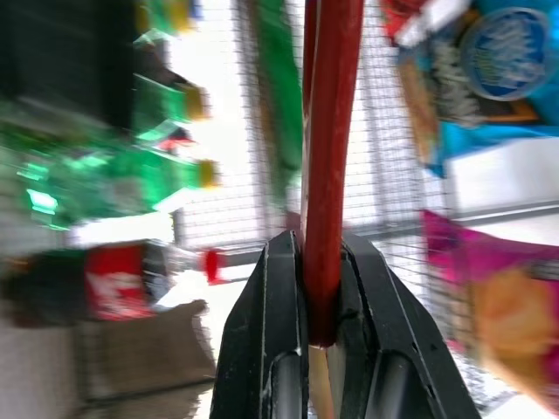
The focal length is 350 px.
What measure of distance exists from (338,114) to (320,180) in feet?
0.040

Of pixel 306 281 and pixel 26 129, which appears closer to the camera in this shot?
pixel 306 281

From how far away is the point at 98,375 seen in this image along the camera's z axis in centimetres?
35.7

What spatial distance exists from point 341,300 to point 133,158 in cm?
25.2

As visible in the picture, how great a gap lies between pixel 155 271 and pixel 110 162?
0.309 ft

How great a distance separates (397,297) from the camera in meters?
0.068

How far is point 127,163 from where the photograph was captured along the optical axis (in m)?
0.276

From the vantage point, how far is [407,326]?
0.063 meters

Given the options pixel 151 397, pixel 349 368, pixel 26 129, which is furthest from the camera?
pixel 151 397

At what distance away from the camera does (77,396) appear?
1.113 ft

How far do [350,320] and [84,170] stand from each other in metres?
0.263

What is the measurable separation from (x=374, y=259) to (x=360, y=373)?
25mm

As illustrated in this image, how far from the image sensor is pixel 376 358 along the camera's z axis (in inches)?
2.35

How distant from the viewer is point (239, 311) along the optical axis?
0.067 metres

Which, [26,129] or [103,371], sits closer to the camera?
[26,129]

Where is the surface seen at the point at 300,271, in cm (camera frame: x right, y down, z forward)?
(0.6, 1.4, 7.7)

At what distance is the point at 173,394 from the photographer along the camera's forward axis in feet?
1.189

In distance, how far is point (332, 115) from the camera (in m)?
0.063

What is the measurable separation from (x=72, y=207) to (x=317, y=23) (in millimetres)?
267

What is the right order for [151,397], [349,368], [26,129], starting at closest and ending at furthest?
[349,368] < [26,129] < [151,397]

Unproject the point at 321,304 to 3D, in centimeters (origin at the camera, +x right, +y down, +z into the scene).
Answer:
(1.0, 2.0, 7.1)

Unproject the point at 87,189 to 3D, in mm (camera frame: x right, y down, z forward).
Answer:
(-145, -14, 266)

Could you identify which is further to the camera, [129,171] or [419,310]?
[129,171]
